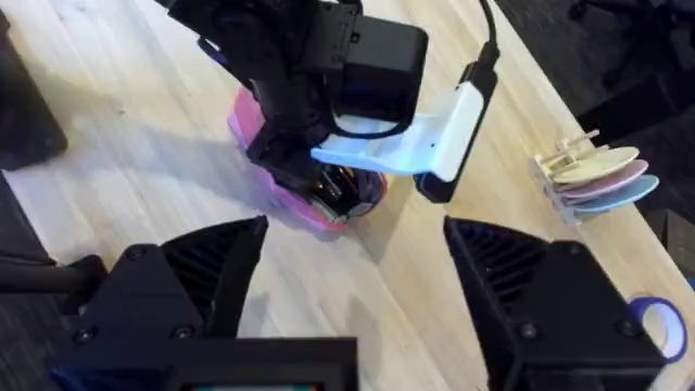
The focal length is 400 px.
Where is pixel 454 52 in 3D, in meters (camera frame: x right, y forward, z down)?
(0.169, 0.656, -0.227)

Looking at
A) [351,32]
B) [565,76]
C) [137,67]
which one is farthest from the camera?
[565,76]

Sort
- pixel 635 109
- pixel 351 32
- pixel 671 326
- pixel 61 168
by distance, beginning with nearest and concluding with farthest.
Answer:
pixel 351 32 < pixel 61 168 < pixel 671 326 < pixel 635 109

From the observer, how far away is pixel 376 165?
32.0 centimetres

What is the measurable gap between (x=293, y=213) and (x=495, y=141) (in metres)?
0.34

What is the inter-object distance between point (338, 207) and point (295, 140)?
0.17 m

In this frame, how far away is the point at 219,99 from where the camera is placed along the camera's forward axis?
20.92 inches

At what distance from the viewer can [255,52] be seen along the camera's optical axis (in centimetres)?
25.1

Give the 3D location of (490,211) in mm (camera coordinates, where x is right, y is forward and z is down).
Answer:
(208, 599, 32)

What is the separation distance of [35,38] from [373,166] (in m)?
0.47

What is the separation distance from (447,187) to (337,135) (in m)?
0.11

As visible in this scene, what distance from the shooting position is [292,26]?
0.24 meters

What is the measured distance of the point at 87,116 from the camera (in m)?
0.48

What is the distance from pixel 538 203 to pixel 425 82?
0.858 feet

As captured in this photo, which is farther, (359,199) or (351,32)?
(359,199)

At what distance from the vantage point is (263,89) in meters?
0.29

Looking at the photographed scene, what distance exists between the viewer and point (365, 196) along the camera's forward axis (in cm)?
49.7

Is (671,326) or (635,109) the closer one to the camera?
(671,326)

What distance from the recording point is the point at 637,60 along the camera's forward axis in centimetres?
203.3

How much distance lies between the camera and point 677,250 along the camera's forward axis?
1669 mm

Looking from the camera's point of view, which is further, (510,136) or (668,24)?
(668,24)

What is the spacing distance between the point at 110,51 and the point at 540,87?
0.66m

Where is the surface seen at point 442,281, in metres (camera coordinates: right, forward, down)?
(0.125, 0.551, 0.127)
